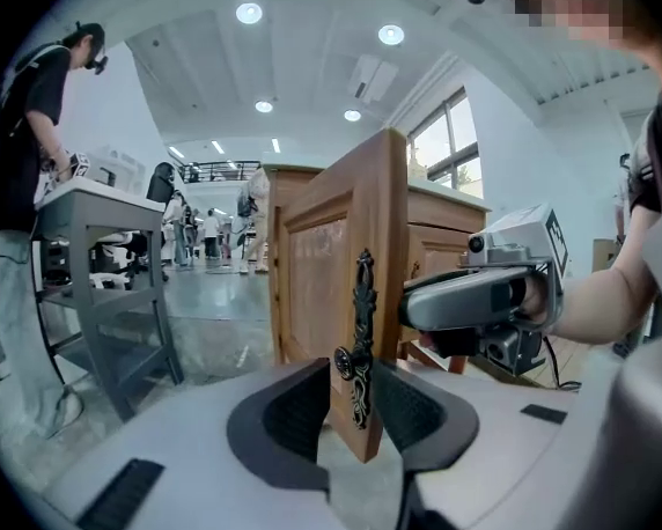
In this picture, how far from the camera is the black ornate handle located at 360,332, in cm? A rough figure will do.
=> Approx. 11 cm.
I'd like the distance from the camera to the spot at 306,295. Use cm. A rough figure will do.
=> Approx. 19 cm.
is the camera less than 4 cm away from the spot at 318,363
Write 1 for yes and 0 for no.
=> 0
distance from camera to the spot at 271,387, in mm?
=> Approx. 66 mm.
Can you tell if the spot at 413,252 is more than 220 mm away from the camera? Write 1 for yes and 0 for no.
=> 1
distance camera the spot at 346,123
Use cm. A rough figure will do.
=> Approx. 532 cm.
